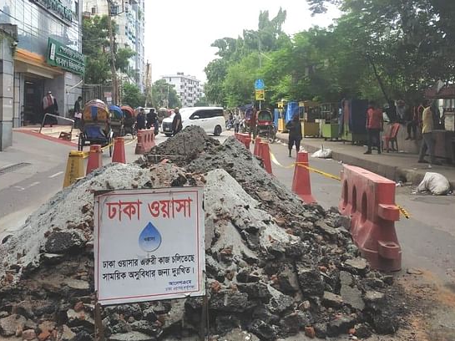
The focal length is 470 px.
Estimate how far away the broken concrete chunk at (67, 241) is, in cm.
386.3
